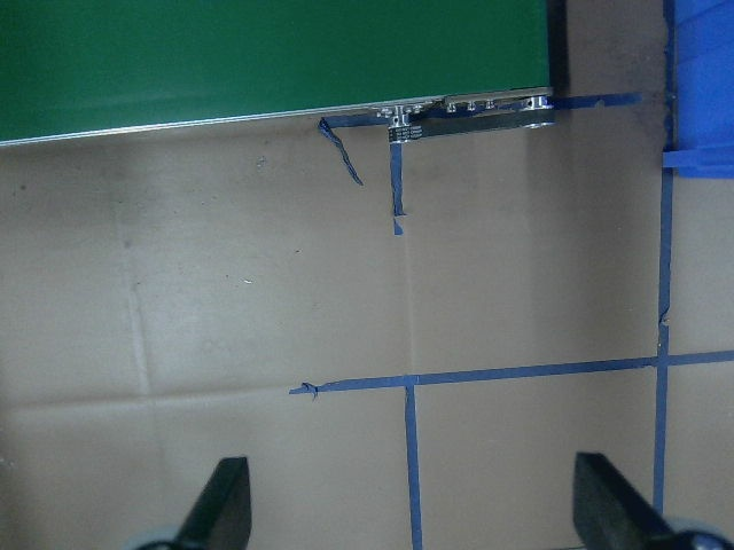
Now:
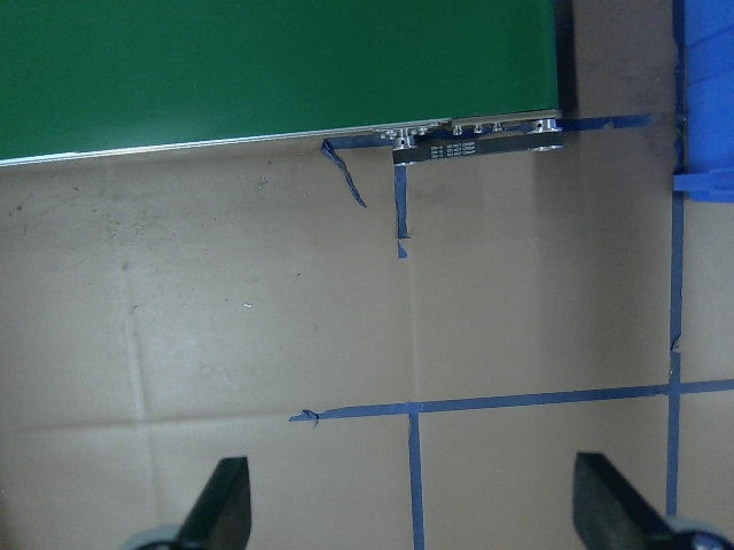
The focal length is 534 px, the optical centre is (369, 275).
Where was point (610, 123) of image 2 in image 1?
[601, 101]
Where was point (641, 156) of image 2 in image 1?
[632, 133]
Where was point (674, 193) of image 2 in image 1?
[664, 169]
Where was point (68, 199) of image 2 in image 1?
[70, 179]
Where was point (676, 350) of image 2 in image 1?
[664, 322]
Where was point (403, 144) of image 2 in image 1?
[398, 122]
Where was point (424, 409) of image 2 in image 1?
[420, 382]
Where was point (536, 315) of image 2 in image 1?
[528, 290]
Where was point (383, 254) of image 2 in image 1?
[379, 231]
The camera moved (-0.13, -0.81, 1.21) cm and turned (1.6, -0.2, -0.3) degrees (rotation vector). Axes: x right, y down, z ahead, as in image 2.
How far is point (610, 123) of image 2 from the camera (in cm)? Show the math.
Match in image 1: (601, 101)
Lens distortion: small
Without the rotation = (601, 101) rotated by (-1.6, 0.2, 0.3) degrees = (602, 118)
Shift in x = 602 - 610 = -8 px, too small to triangulate
Depth ~ 44.8 cm
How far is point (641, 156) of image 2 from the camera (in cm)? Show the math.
Match in image 1: (632, 133)
Lens distortion: small
Without the rotation = (632, 133) rotated by (-1.6, 0.2, 0.3) degrees = (633, 150)
Shift in x = 633 - 641 = -8 px, too small to triangulate
Depth ~ 45.3 cm
